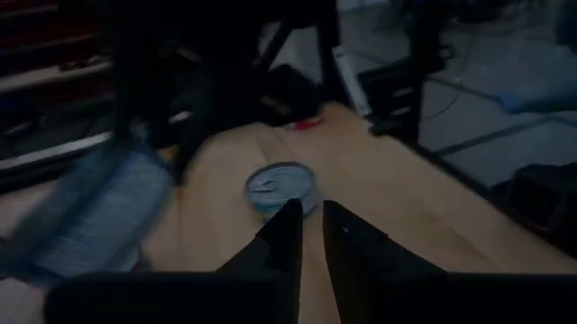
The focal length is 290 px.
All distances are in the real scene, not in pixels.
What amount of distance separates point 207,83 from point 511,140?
2.151m

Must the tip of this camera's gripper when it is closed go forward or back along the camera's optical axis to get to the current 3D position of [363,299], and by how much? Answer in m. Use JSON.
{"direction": "back", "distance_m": 0.043}

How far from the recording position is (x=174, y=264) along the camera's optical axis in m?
0.313

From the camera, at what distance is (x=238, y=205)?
37.9cm

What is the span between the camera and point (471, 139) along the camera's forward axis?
1.884 m

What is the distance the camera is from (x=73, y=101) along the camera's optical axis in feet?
10.721

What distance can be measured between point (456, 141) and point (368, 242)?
210.3 centimetres

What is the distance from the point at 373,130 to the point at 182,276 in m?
0.476

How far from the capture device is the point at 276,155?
0.473 m

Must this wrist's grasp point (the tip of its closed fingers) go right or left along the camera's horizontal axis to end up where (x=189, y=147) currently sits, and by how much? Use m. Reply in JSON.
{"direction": "left", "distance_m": 0.071}

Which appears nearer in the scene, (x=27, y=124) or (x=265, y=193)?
(x=265, y=193)

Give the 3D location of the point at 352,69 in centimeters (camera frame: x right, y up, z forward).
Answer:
(12.0, 18.2, 56.0)

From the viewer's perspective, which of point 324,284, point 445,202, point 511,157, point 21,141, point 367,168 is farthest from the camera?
point 21,141

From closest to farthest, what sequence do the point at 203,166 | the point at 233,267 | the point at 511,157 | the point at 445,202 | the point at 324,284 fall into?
the point at 233,267
the point at 324,284
the point at 445,202
the point at 203,166
the point at 511,157

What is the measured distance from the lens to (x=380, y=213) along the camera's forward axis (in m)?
0.324

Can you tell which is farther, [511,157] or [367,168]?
[511,157]

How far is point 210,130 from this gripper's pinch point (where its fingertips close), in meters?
0.100

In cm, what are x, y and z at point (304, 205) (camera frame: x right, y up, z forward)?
(1.6, -4.7, 33.1)

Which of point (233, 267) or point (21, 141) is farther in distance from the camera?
point (21, 141)

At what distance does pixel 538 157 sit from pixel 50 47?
4.168 metres

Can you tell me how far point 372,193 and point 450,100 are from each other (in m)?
2.447

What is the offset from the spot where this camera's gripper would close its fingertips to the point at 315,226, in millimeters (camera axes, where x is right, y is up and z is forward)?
(18, -50, 215)

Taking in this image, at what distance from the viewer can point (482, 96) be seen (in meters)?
2.373

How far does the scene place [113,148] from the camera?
0.505ft

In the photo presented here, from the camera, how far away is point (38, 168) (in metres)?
0.548

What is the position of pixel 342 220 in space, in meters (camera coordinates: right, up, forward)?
(0.015, -0.016, 0.087)

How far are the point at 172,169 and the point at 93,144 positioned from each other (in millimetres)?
568
